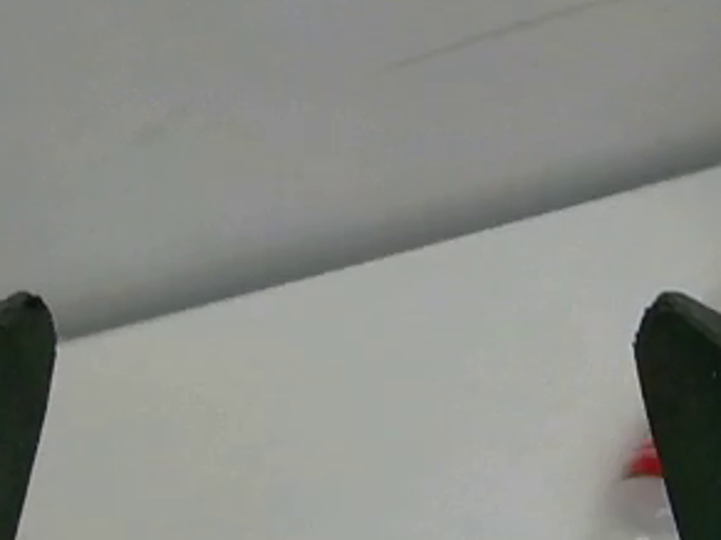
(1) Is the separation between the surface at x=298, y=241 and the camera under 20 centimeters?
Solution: No
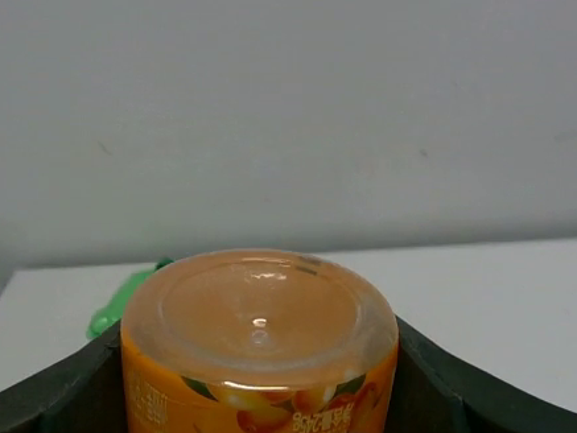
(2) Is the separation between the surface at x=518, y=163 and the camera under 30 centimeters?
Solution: No
